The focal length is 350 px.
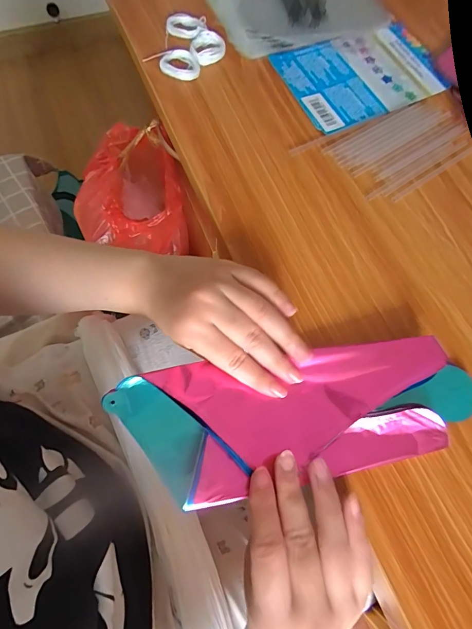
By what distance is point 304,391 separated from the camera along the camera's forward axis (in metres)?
0.259

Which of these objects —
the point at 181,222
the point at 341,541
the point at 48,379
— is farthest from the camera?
the point at 181,222

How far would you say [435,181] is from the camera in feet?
1.126

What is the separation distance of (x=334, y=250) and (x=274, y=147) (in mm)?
125

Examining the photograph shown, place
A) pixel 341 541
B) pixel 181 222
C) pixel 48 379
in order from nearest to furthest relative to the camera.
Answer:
pixel 341 541, pixel 48 379, pixel 181 222

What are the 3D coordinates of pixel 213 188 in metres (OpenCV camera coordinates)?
(-0.021, -0.118, 0.324)

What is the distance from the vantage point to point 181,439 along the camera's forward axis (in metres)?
0.244

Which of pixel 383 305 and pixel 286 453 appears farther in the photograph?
pixel 383 305

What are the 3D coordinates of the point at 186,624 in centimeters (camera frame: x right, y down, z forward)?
(-5.2, 32.4, 36.2)

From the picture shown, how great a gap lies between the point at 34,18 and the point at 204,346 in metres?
1.884

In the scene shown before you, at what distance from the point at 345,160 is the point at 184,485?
1.055 ft

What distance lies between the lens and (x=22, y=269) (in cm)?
29.9

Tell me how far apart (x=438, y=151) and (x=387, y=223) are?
0.373 ft

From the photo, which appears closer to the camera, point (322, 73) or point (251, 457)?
point (251, 457)

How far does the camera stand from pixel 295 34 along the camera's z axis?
0.396 metres

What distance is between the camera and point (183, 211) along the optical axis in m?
0.524

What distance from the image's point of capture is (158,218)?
503 mm

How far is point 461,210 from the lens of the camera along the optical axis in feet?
1.094

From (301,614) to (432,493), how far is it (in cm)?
12.3

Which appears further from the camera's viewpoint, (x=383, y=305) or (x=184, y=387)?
(x=383, y=305)

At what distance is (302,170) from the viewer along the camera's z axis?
336mm

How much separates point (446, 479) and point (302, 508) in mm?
114

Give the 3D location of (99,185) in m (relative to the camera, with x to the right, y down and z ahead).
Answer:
(-0.208, -0.197, 0.526)
